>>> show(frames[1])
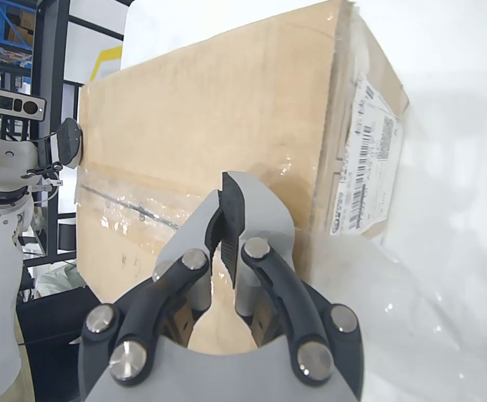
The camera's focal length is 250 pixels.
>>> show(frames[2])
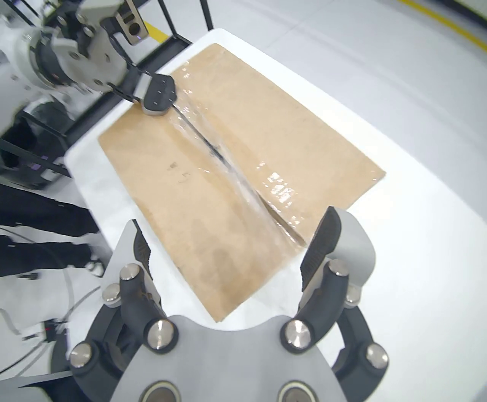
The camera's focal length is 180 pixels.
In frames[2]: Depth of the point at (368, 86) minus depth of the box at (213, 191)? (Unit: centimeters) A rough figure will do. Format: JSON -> {"answer_cm": 91}
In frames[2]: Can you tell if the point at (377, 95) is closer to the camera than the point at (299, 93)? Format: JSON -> {"answer": false}
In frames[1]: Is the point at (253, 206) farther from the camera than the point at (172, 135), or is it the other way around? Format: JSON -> {"answer": "point at (172, 135)"}
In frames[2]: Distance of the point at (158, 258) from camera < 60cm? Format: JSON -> {"answer": true}
